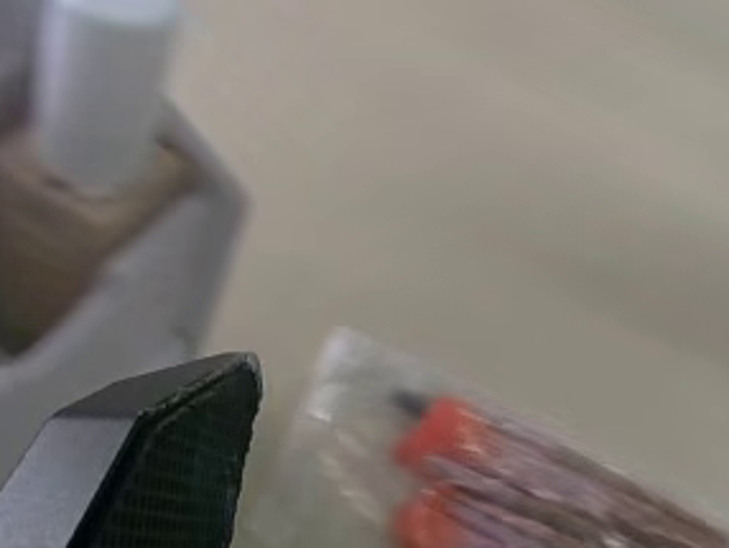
distance camera point column 149, row 485
(in metres) No need to be exact. Answer in a sentence.
=> From the lens, point column 149, row 485 is about 0.08 m away.
Tell me the distance from the camera to point column 34, row 454. (in metres) No need to be exact. Answer in a sentence.
=> Measured from the camera, point column 34, row 454 is 0.08 m away.
between point column 47, row 169 and point column 327, row 386 which is further from camera
Answer in a sentence.
=> As for point column 47, row 169 and point column 327, row 386, the farther away is point column 327, row 386.
How much distance separates the camera from point column 444, row 421 (metres)? No need to be exact. Answer in a sentence.
=> Point column 444, row 421 has a depth from the camera of 0.30 m.
So how far away from us is point column 319, row 500 in this picture (metres)? No need to be exact. Answer in a sentence.
=> Along the camera's viewing axis, point column 319, row 500 is 0.28 m out.
Estimate the camera's range to point column 271, row 480. (in metres) No need to be exact. Answer in a sentence.
=> The range from the camera to point column 271, row 480 is 0.28 m.
